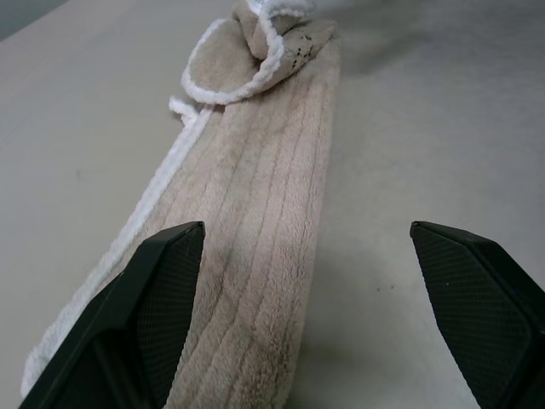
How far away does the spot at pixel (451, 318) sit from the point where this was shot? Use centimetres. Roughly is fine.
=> 8 centimetres
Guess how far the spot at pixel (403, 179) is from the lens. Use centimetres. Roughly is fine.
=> 18 centimetres
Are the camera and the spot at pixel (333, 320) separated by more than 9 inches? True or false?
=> false
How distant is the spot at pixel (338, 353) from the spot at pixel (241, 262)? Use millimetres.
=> 58 millimetres
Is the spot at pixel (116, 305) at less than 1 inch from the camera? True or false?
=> false
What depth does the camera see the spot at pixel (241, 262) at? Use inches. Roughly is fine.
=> 6 inches
